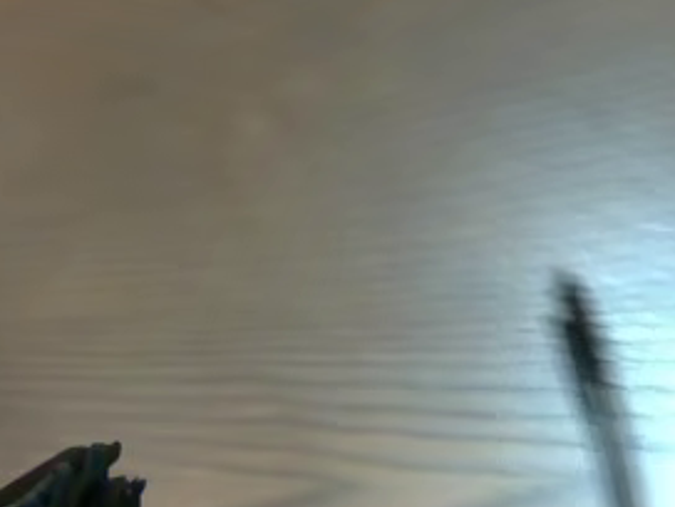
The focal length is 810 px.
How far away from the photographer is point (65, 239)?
0.985 feet

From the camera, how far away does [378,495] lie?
27.5 cm

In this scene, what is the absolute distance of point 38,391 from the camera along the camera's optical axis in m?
0.339

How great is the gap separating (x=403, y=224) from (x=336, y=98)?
0.132 feet

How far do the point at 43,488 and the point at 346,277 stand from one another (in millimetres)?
159

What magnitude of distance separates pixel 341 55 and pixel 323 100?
1.4 centimetres

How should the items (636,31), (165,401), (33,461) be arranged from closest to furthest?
(636,31), (165,401), (33,461)

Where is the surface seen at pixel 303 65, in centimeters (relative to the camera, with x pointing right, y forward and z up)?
(-0.9, 22.9, 5.3)

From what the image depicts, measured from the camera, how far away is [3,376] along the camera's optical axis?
1.136ft

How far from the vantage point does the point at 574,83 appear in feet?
0.630

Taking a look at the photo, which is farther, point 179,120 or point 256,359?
point 256,359

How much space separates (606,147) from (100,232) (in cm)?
17.6

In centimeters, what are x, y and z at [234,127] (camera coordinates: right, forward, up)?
(-2.9, 24.8, 3.8)

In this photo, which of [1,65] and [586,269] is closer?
[586,269]

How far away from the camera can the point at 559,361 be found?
22.3 cm

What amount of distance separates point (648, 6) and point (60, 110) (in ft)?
0.626

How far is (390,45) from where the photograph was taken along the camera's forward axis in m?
0.213

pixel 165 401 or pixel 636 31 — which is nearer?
pixel 636 31

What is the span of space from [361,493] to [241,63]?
0.476 ft

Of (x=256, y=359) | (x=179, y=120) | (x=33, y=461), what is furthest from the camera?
(x=33, y=461)

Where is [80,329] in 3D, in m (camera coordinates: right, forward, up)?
(-0.090, 0.314, -0.027)

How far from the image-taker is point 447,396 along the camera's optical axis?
0.246 meters

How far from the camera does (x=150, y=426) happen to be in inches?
12.45
